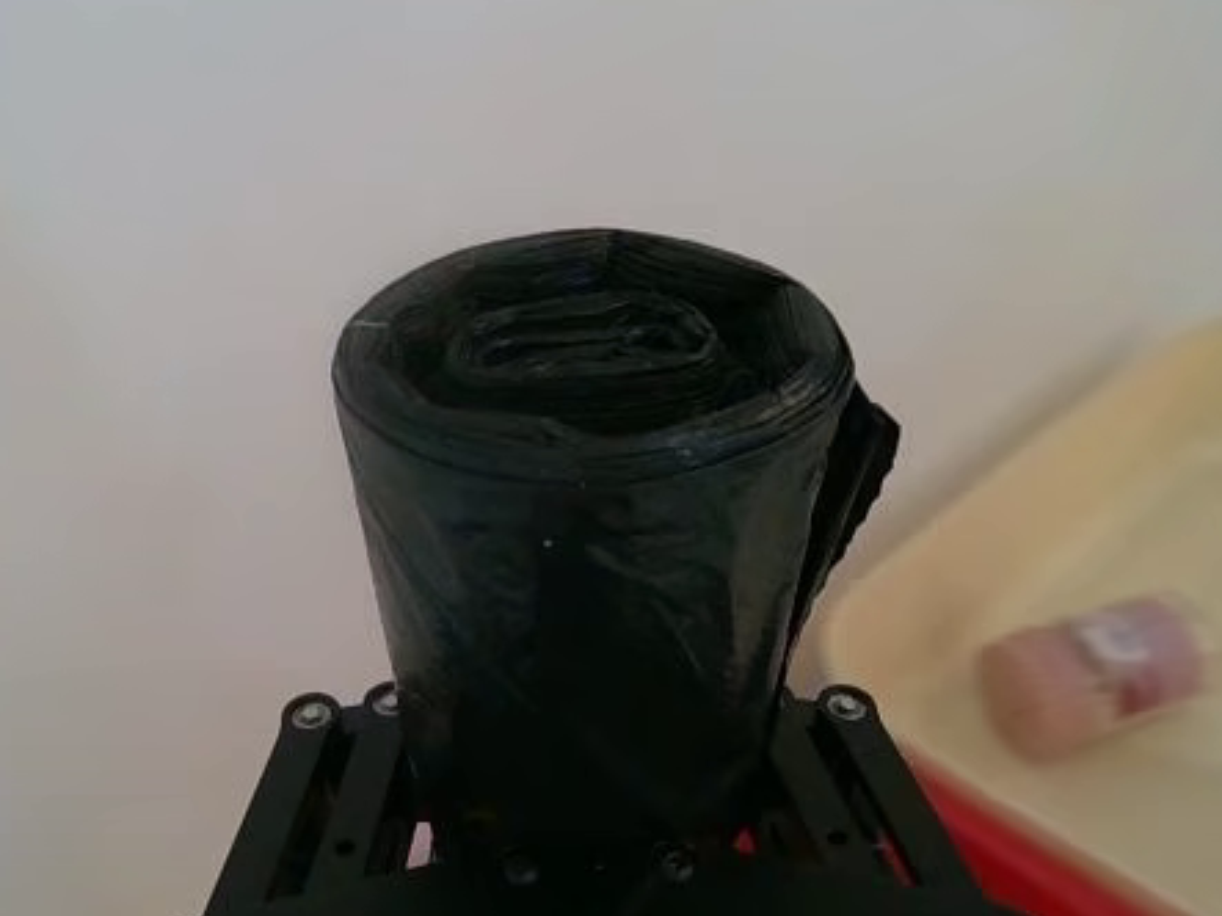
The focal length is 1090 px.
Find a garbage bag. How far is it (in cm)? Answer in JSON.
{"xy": [580, 531], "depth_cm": 9.9}
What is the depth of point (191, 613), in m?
0.280
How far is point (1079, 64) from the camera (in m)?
0.474
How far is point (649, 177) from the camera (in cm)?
34.0
